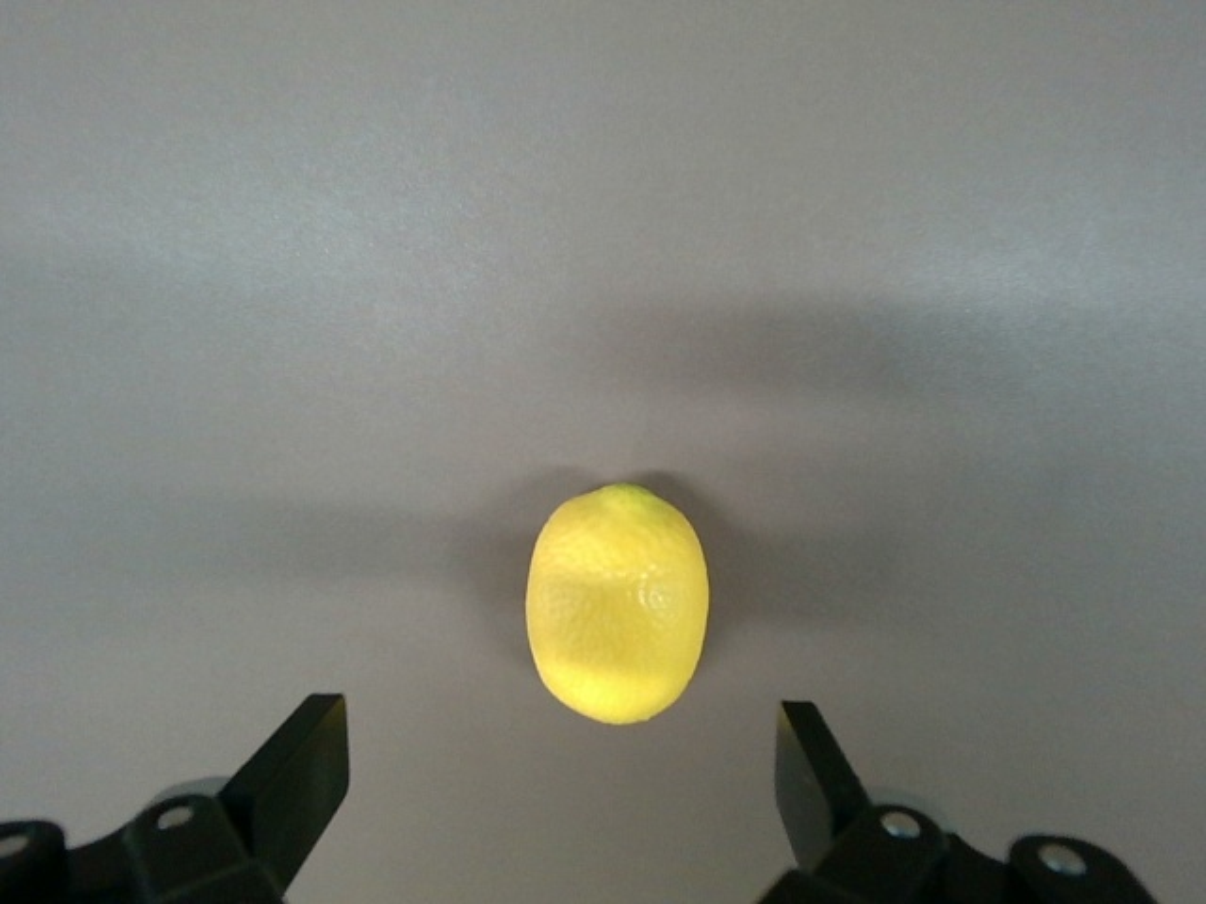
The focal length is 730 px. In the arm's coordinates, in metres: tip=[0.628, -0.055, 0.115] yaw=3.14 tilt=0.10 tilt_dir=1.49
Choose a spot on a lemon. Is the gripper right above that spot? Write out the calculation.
Lemon: pixel (617, 579)
Going straight down, the gripper lands at: (577, 620)
Gap right in the image ≈ 0.013 m
Gap up in the image ≈ 0.013 m
Image right, in the arm's axes = (cos(yaw), sin(yaw)) = (cos(3.14), sin(3.14)) = (-1.000, 0.002)
Image up, in the arm's axes = (-sin(yaw), cos(yaw)) = (-0.002, -1.000)
Move = gap right × image right + gap up × image up = 0.013 × (-1.000, 0.002) + 0.013 × (-0.002, -1.000) = (-0.013, -0.013) m
New position = tip + move = (0.628, -0.055) + (-0.013, -0.013) = (0.615, -0.068) m
Length of the move = √((-0.013)² + (-0.013)²) = 0.018 m
Lined up (within 0.02 m)? 0.018 < 0.02, so yes
